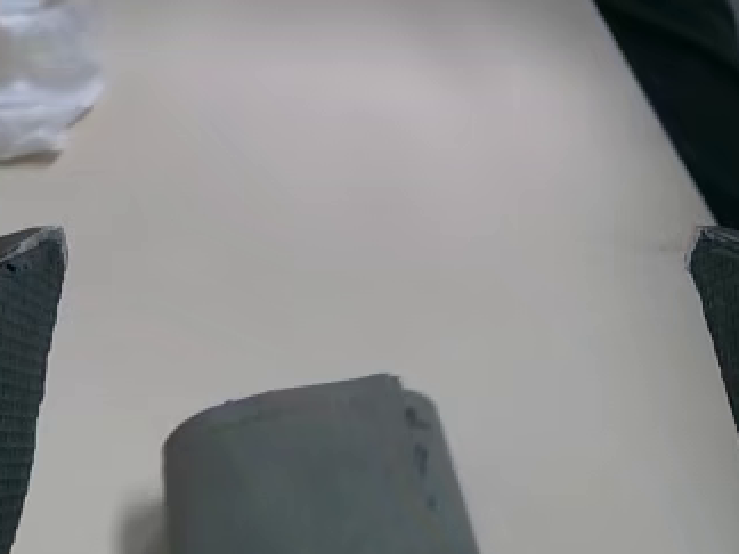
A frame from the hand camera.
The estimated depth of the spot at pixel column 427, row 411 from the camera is 7.9 in.
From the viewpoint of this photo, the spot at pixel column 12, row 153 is 11.4 in away.
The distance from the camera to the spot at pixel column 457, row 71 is 12.7 in.
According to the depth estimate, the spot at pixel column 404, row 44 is 13.1 in from the camera.
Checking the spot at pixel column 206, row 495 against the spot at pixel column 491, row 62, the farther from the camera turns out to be the spot at pixel column 491, row 62.
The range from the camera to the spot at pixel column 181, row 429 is 7.7 in.
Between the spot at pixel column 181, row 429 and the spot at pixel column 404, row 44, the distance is 7.5 in.
